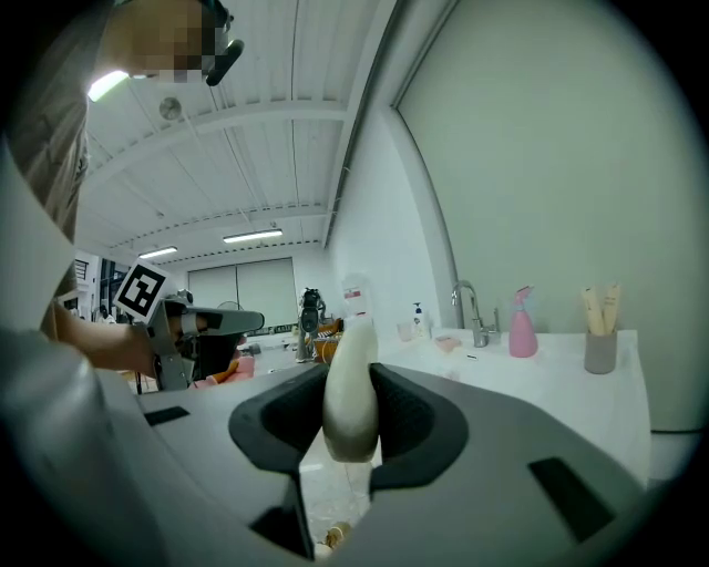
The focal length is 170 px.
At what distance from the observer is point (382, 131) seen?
41.39 inches

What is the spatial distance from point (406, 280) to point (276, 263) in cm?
462.8

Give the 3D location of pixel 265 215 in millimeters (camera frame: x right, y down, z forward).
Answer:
(-1701, -1258, 2846)

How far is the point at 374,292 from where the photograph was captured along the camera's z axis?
1725 millimetres

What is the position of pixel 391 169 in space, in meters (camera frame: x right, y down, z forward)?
(0.269, -0.808, 1.066)

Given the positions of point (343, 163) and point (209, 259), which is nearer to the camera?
point (343, 163)

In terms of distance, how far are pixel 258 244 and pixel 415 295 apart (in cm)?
472.9

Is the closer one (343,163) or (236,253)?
(343,163)

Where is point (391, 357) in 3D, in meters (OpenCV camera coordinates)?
(0.177, 0.363, 0.745)

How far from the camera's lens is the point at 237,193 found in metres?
2.176

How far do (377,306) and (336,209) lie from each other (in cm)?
229.9

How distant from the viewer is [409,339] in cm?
88.8

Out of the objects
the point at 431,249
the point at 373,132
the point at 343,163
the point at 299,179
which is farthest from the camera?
the point at 299,179

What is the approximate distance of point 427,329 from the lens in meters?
0.838

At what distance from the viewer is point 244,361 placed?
59.49 inches

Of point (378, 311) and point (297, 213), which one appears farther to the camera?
point (297, 213)

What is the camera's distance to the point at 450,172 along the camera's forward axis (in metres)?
0.774

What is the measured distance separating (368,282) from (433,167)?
1308 millimetres

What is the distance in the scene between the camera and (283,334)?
4.415 metres

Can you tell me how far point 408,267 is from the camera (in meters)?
1.079

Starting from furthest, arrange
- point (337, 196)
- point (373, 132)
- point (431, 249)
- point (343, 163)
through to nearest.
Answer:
point (337, 196)
point (343, 163)
point (373, 132)
point (431, 249)

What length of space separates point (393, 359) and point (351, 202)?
203.9 cm

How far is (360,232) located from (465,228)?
4.359 feet
